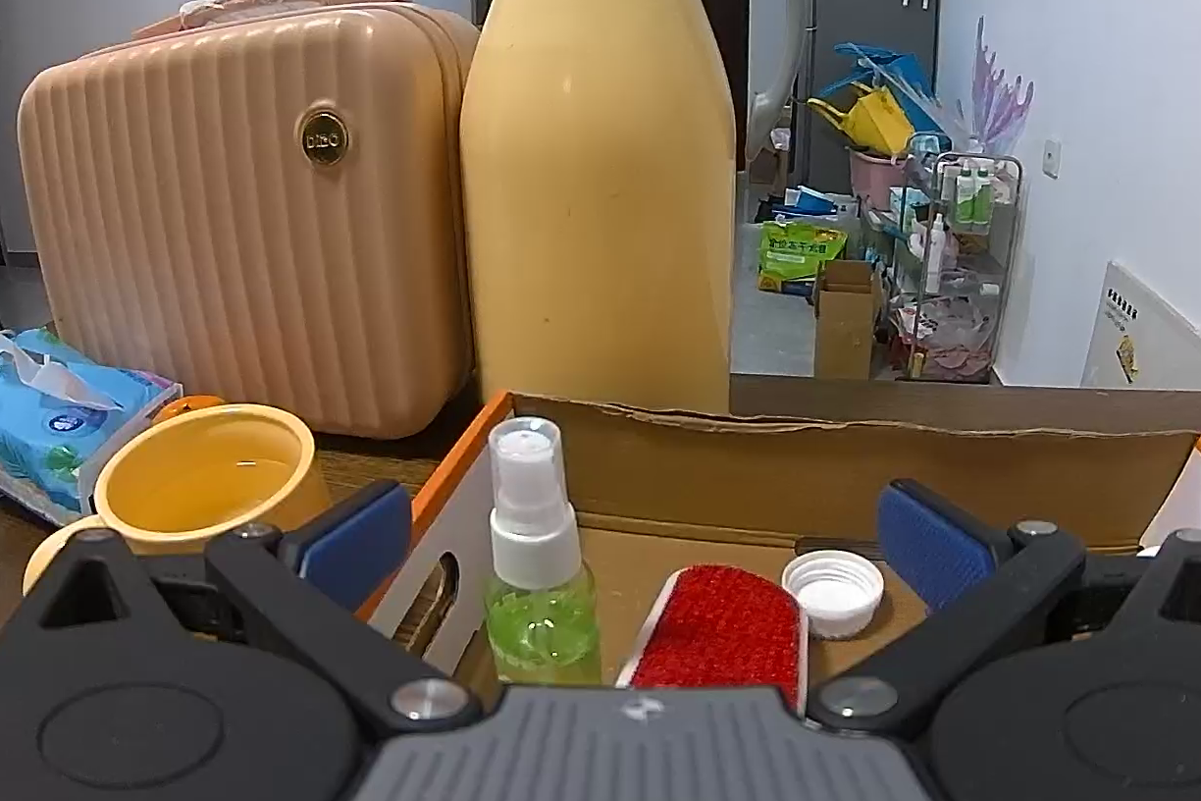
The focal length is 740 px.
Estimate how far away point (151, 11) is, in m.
2.403
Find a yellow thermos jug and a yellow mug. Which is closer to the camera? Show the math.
Yellow thermos jug: pixel (595, 162), depth ≈ 31.6 cm
Yellow mug: pixel (204, 495), depth ≈ 27.1 cm
Comparison: 27.1 < 31.6
Answer: yellow mug
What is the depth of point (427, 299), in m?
0.350
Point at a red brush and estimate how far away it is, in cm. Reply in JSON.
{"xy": [717, 628], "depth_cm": 21.5}
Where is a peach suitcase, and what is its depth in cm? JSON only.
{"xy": [248, 209], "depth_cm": 33.1}
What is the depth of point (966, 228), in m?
1.736
